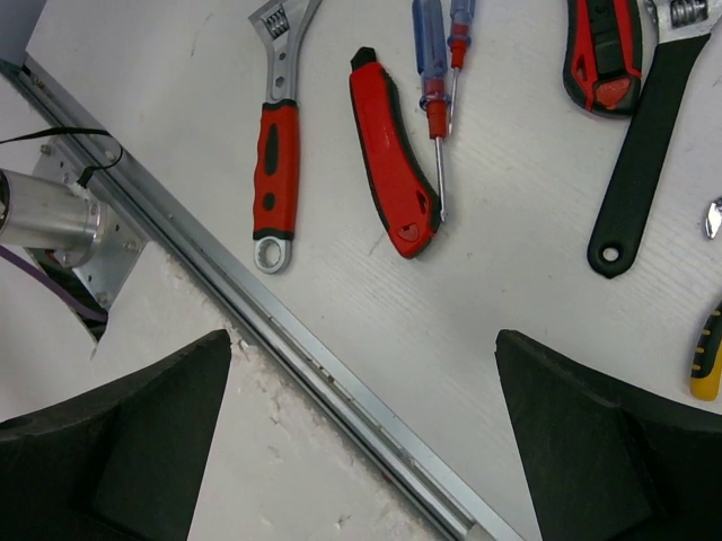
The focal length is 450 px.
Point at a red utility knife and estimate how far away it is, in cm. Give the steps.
Position in the image: (407, 202)
Edges: (364, 161), (410, 144)
Size in pixels = √((410 − 364)² + (161 − 144)²) = 49 px
Actual size ≈ 3.2 cm
Depth = focal length × actual size ÷ size in pixels = 450 × 3.2 ÷ 49 = 29.4 cm
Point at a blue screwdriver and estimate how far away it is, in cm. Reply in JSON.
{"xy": [432, 64], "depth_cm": 28.6}
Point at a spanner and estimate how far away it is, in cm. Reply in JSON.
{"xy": [685, 21], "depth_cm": 23.4}
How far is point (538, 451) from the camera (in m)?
0.113
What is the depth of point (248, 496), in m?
0.334
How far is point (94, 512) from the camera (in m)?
0.076
